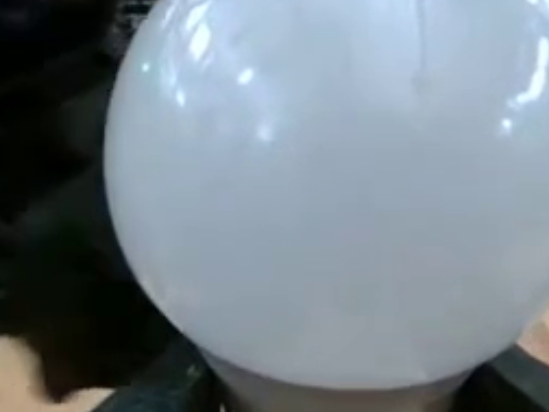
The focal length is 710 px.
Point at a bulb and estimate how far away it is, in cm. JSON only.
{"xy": [354, 127], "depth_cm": 6.3}
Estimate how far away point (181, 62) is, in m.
0.067
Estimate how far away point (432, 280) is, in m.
0.067
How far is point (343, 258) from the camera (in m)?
0.067
